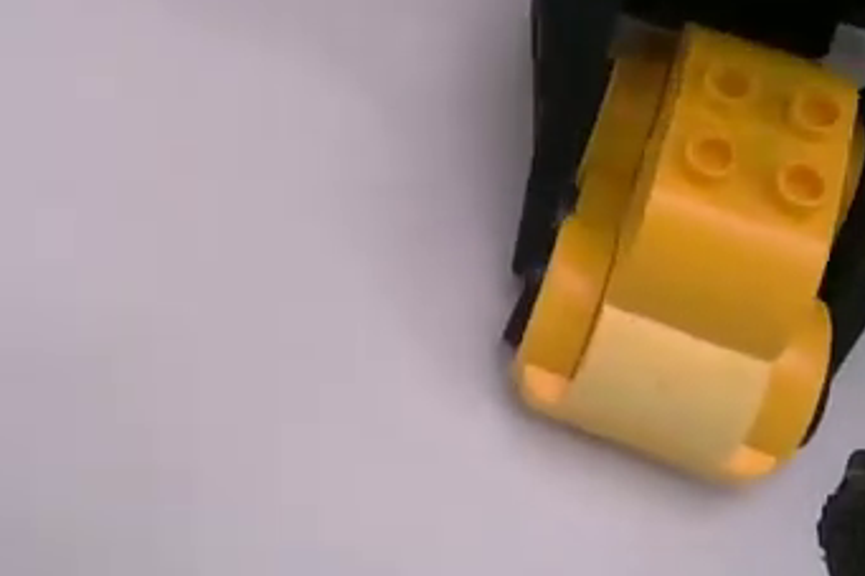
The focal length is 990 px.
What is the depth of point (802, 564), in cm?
19.8
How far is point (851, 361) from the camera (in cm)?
21.9
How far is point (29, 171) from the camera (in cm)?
24.7
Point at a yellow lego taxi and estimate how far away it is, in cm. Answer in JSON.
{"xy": [721, 199], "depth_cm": 17.9}
